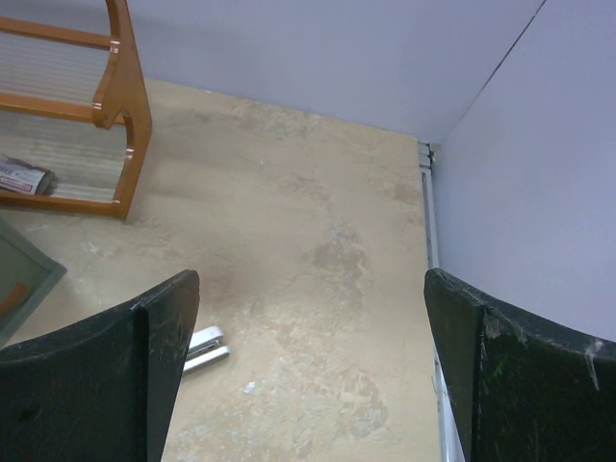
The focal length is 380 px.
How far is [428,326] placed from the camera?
0.55m

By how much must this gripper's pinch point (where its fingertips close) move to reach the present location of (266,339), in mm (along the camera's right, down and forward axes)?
(-62, 120, 347)

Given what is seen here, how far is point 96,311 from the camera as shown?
470 mm

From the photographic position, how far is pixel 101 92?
417mm

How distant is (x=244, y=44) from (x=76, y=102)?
0.28 m

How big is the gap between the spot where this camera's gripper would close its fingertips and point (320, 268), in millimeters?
415

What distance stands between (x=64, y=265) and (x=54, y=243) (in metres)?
0.04

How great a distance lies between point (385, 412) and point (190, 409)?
0.794ft

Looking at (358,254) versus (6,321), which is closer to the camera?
(6,321)

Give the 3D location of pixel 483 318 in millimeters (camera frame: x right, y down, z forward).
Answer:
(44, 22, 99)

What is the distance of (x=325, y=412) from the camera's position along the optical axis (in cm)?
46.8

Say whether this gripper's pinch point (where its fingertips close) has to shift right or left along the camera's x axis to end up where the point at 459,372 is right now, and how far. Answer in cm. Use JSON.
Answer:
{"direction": "right", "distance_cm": 4.6}

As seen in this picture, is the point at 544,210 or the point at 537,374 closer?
the point at 537,374

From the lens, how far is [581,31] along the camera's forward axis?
0.44 metres

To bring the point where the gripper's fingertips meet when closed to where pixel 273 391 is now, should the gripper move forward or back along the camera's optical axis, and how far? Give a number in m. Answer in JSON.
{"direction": "forward", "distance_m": 0.318}

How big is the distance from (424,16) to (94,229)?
0.57m

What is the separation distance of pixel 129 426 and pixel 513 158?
55.6 centimetres

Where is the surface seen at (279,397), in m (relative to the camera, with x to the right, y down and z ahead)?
(-0.043, 0.199, 0.465)

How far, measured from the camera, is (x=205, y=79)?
26.68 inches

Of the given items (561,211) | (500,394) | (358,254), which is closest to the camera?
(500,394)

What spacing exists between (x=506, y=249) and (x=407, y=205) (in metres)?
0.20

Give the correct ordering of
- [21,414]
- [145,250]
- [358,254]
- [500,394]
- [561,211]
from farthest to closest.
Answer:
[358,254]
[145,250]
[561,211]
[500,394]
[21,414]

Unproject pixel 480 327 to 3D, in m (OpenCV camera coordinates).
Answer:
(0.044, 0.024, 0.100)

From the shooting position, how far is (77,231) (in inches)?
20.25

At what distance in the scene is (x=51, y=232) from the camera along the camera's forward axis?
50.6 cm

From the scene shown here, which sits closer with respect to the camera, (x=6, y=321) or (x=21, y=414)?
(x=21, y=414)

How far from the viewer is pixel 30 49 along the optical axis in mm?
457
